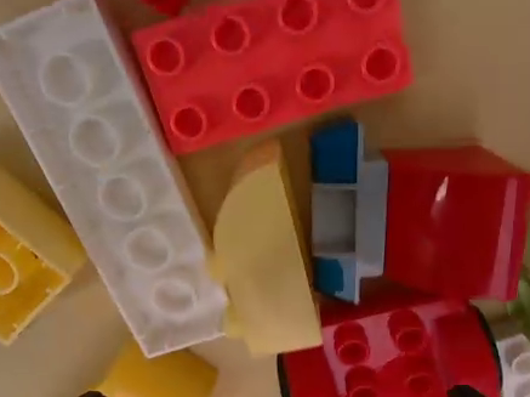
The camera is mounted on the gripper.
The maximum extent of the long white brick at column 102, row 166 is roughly 10.1 cm.
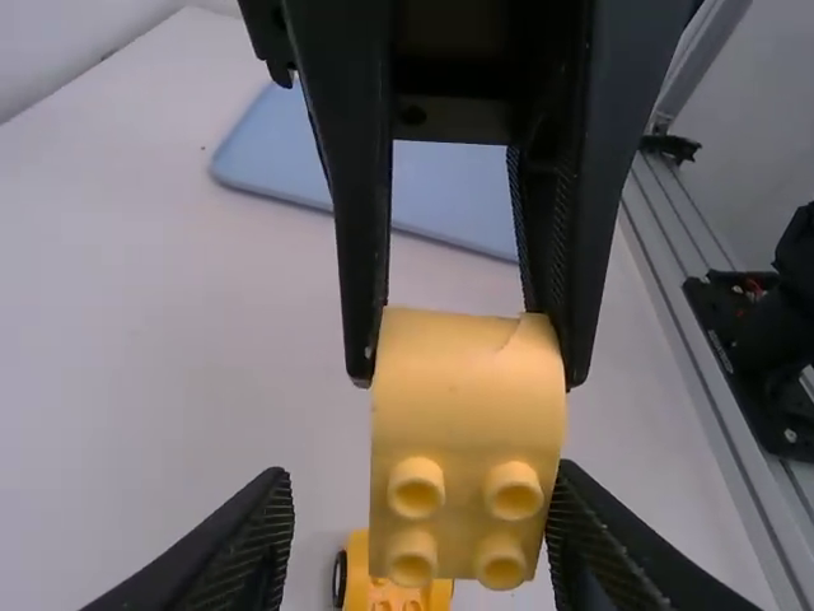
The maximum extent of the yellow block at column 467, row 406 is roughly 5.0 cm.
